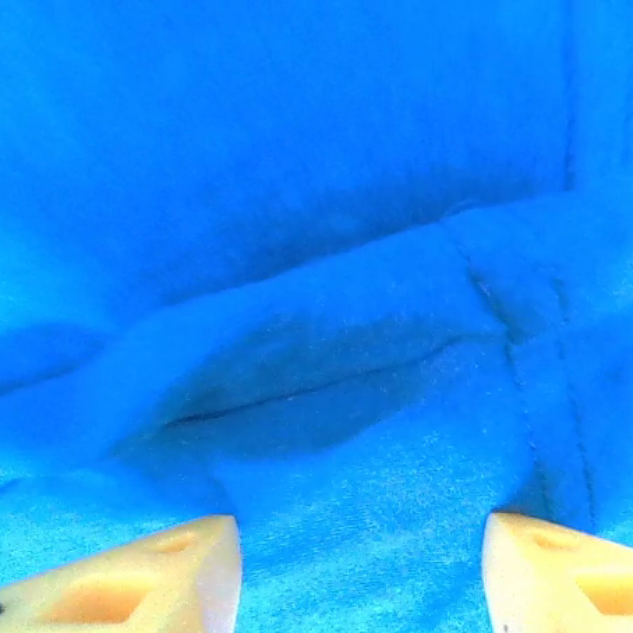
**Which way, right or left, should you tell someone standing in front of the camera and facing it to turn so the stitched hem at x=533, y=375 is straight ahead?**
Left

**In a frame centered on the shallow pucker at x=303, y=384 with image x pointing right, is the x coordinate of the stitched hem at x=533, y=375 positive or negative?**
Positive

